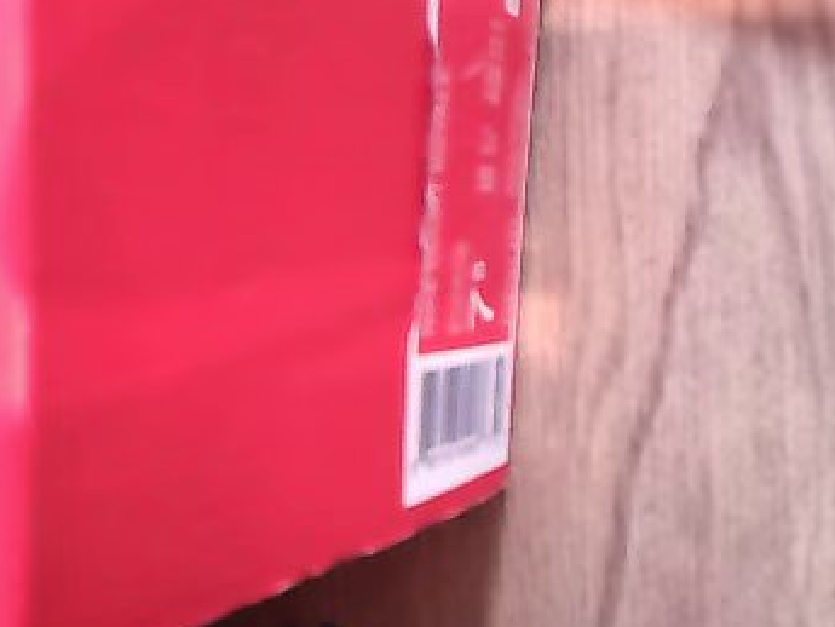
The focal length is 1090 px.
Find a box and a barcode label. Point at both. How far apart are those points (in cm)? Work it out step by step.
Box: at (260, 39), depth ≈ 9.9 cm
Barcode label: at (458, 390), depth ≈ 14.9 cm
Offset across the image ≈ 4.0 cm
Depth offset = 14.9 − 9.9 = 5.0 cm
Total distance = √(offset across the image² + depth offset²) = √(4.0² + 5.0²) = 6.4 cm
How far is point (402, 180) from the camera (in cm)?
12.6
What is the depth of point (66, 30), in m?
0.081
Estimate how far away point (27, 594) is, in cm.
8.1
